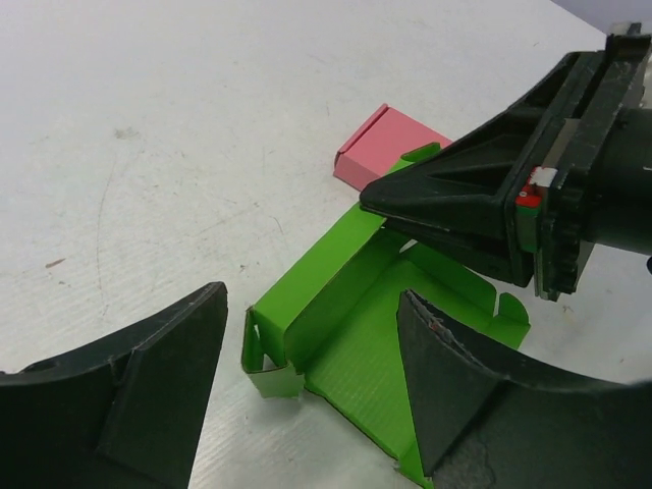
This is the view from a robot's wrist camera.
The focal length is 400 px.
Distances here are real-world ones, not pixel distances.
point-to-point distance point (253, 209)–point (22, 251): 16.2 cm
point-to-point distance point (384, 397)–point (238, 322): 10.5 cm
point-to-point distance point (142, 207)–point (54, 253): 6.6 cm
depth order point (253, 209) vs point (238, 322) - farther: point (253, 209)
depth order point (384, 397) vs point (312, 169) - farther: point (312, 169)
